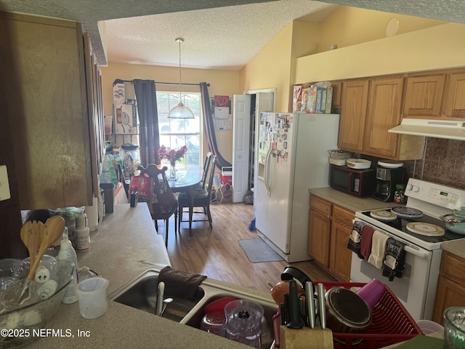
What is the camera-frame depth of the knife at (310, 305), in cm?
73.5
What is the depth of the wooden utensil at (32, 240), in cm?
98.3
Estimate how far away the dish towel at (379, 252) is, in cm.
238.3
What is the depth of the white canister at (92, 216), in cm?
212.5
